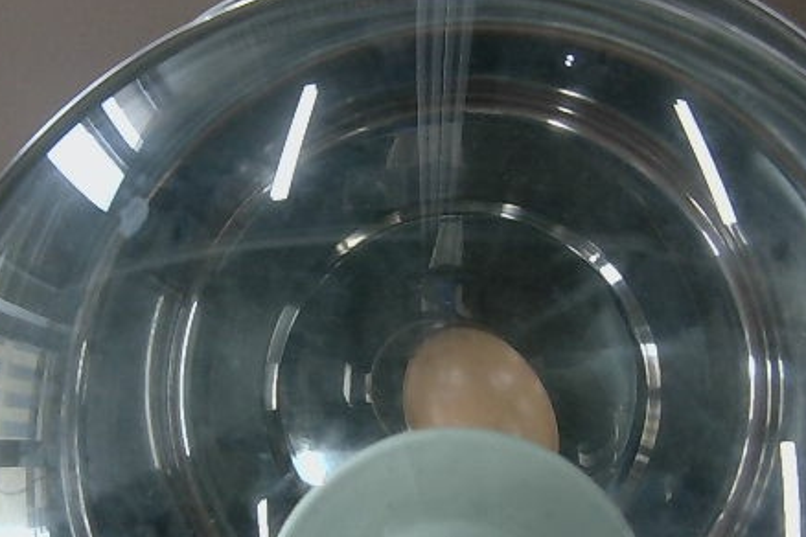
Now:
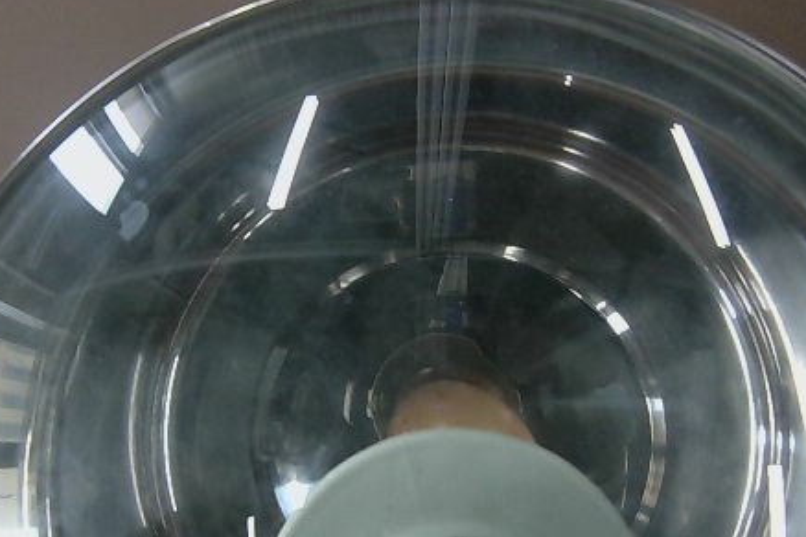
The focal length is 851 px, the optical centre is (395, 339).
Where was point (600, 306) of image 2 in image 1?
[595, 259]
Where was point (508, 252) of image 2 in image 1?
[505, 211]
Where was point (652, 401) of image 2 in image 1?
[651, 350]
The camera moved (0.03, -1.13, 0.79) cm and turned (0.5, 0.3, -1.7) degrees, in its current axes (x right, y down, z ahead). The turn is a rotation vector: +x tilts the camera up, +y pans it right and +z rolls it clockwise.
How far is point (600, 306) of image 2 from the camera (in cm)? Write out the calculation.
In image 1: (595, 259)
Lens distortion: small
Corrected for the turn = (595, 259) rotated by (-0.5, -0.3, 1.7) degrees = (592, 272)
Shift in y = 272 - 306 = -34 px
Pixels from centre = 272 - 339 = -67 px
Depth = (focal length * move down - pixels from centre * move ahead) / shift = (851 * (-1.13) - (-67) * 0.79) / (-34) = (-961.63 - (-52.93)) / (-34) = -908.7 / (-34) = 26.7 cm
